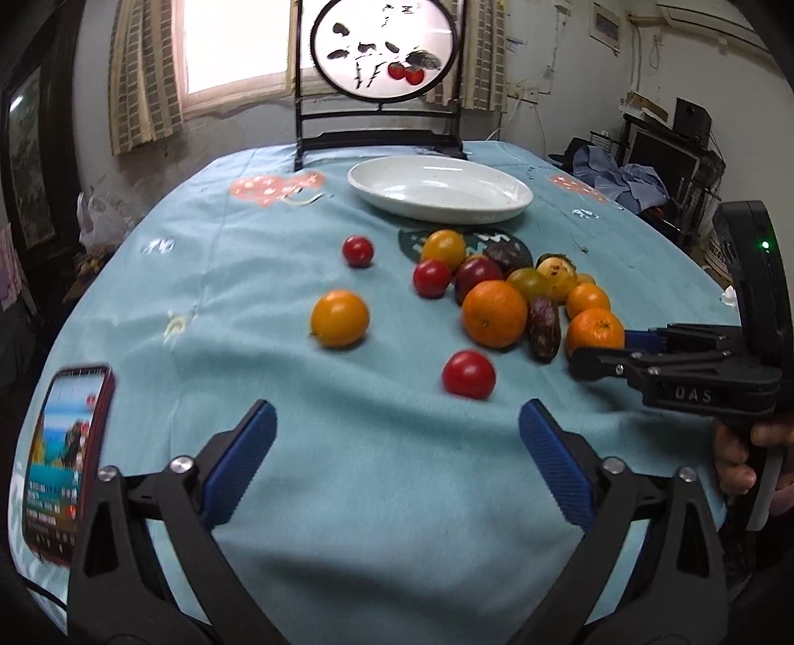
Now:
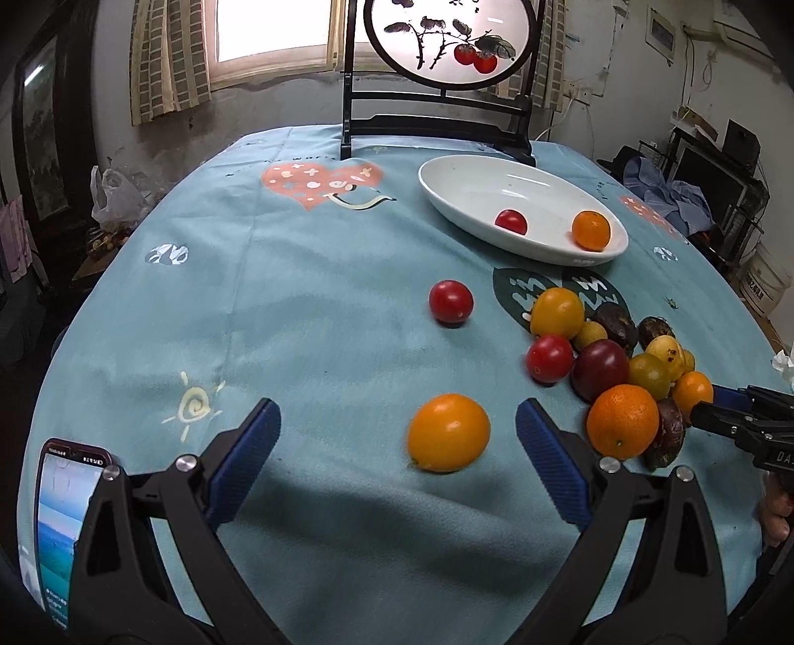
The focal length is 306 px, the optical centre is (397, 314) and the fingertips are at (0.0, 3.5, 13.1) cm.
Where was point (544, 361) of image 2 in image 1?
[422, 277]
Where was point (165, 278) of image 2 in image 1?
[157, 260]
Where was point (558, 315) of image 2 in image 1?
[440, 249]
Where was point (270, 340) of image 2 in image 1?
[231, 287]
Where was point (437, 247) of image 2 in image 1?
[358, 222]
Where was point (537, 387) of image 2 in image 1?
[423, 300]
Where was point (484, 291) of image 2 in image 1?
[389, 245]
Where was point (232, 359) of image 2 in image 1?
[204, 301]
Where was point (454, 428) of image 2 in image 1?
[339, 309]
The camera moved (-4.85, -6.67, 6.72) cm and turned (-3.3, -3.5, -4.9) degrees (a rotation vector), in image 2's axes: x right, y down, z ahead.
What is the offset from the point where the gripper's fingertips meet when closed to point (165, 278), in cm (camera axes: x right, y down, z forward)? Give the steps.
Same point in image 1: (157, 260)
Lens distortion: too large to triangulate
Depth by eye ≈ 20.4 cm
Right of the camera ≈ -19.7 cm
Down from the camera ≈ -3.1 cm
From the fingertips = (right, down, depth) - fingertips = (-19.7, -3.1, 20.4) - (0.0, 3.5, 13.1) = (-19.7, -6.6, 7.3) cm
Between the fingers? no
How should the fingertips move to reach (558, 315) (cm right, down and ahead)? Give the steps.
Same point in image 1: (440, 249)
Lens distortion: too large to triangulate
Depth by eye ≈ 17.8 cm
Right of the camera ≈ 10.4 cm
Down from the camera ≈ 0.1 cm
From the fingertips = (right, down, depth) - fingertips = (10.4, 0.1, 17.8) - (0.0, 3.5, 13.1) = (10.4, -3.4, 4.7) cm
Between the fingers? no
